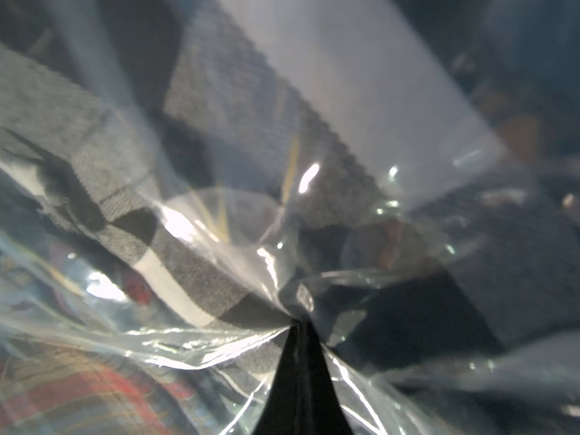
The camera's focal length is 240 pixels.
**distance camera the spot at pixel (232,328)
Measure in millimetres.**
About 108 mm

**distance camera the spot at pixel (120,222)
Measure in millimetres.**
About 90 mm

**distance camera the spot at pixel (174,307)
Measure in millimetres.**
About 111 mm

